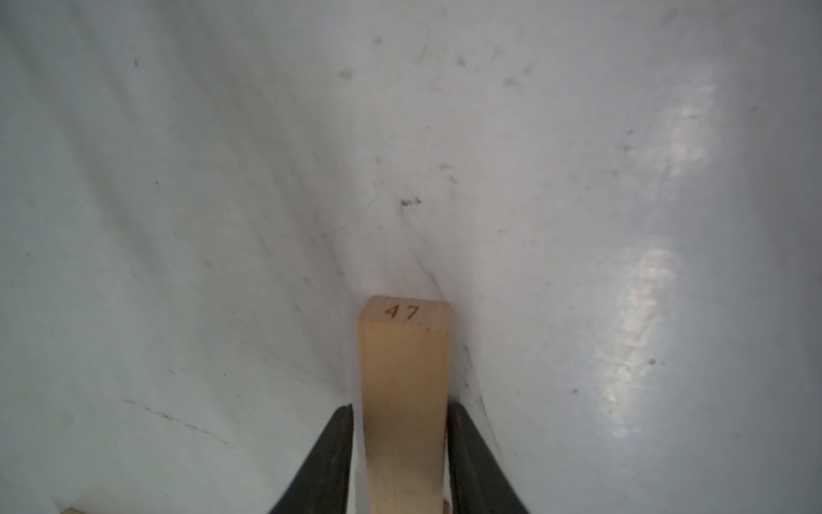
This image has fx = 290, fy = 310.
From the end effector fingertips to the pale wood block @ (403, 327) it is 4 cm.
